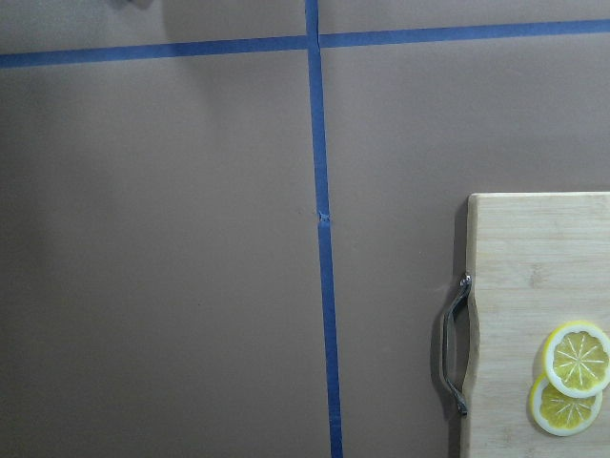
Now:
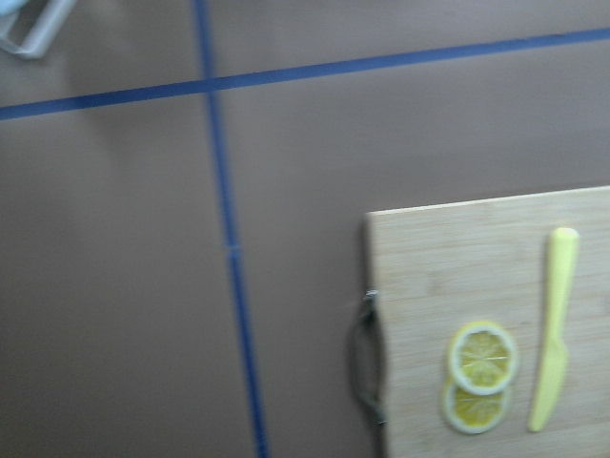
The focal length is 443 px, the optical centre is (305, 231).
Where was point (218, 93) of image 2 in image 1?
[321, 50]
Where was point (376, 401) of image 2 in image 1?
[459, 390]
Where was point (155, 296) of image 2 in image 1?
[239, 261]
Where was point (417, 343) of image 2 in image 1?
[511, 337]
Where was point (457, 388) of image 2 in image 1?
[547, 387]
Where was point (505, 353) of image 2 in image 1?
[603, 357]
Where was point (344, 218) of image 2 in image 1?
[444, 196]
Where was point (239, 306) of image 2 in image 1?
[324, 280]
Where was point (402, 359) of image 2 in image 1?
[493, 351]
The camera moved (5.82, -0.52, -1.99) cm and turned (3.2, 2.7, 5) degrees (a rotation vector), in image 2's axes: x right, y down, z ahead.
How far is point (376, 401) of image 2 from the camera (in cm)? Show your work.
Same point in image 1: (459, 390)
Lens distortion: small
Without the rotation = (459, 390) rotated by (-3.2, -2.7, -5) degrees = (453, 402)
Parallax in x = 453 - 376 = 77 px
Pixels from centre = 453 - 305 = 148 px
Depth = (focal length * move right - pixels from centre * move ahead) / parallax = (443 * 5.82 - 148 * (-1.99)) / 77 = (2578.26 - (-294.52)) / 77 = 2872.78 / 77 = 37.3 cm
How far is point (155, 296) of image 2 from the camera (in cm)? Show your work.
Same point in image 1: (239, 261)
Lens distortion: small
Without the rotation = (239, 261) rotated by (-3.2, -2.7, -5) degrees = (221, 293)
Parallax in x = 221 - 155 = 66 px
Pixels from centre = 221 - 305 = -84 px
Depth = (focal length * move right - pixels from centre * move ahead) / parallax = (443 * 5.82 - (-84) * (-1.99)) / 66 = (2578.26 - 167.16) / 66 = 2411.1 / 66 = 36.5 cm
